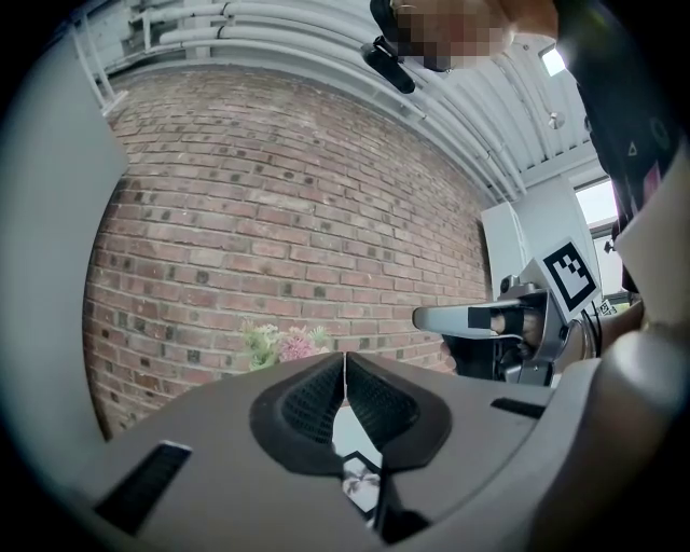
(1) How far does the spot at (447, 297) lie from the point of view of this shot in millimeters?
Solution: 847mm.
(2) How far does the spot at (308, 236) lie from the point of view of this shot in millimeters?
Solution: 556mm.
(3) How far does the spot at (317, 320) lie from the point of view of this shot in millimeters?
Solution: 523mm.
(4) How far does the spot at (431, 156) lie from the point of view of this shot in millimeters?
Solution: 1095mm.
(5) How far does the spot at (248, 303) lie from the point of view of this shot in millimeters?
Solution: 442mm.
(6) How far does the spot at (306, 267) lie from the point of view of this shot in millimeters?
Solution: 536mm.
